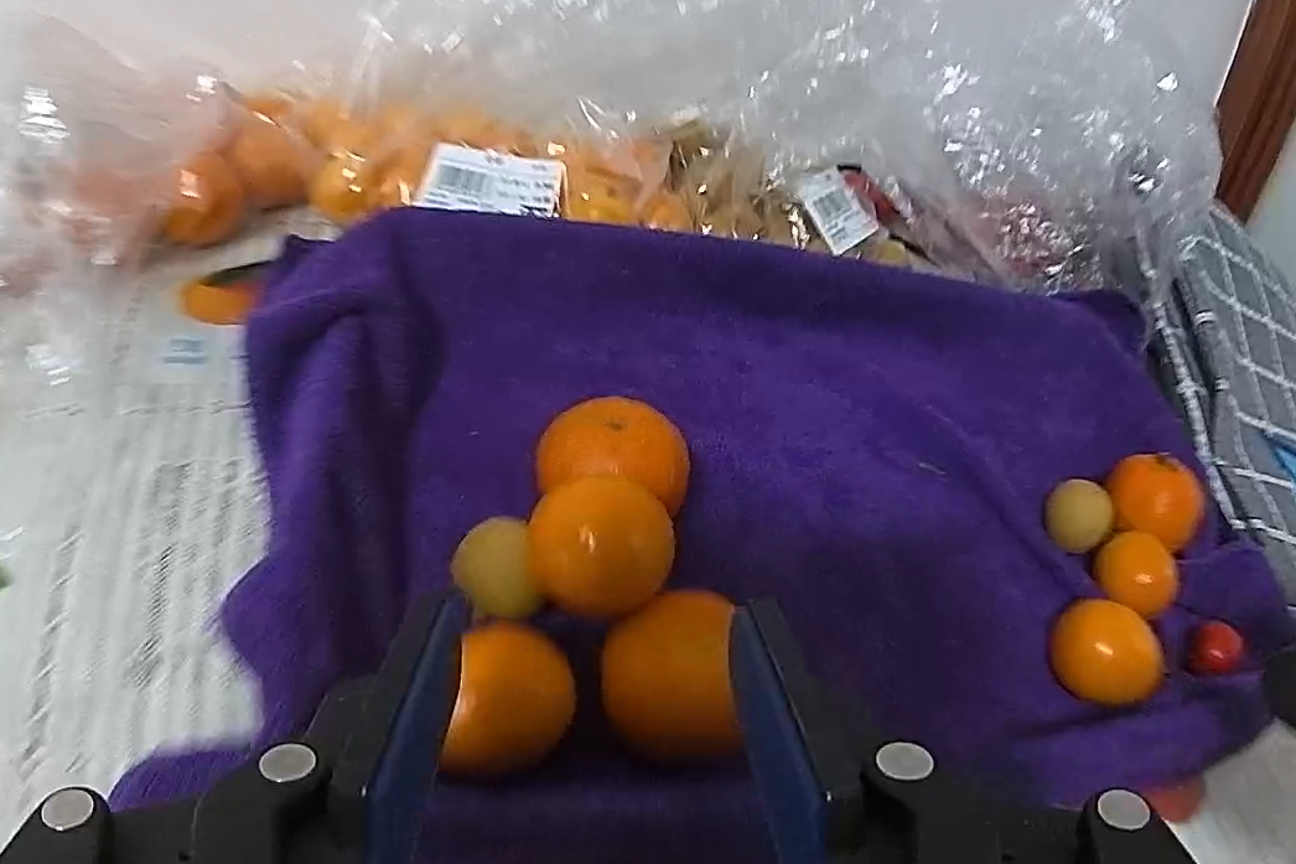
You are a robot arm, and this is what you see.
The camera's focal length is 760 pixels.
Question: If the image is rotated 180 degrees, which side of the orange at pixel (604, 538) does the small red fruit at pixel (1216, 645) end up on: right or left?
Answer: left

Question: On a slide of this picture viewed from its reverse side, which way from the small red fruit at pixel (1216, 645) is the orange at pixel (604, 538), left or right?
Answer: right

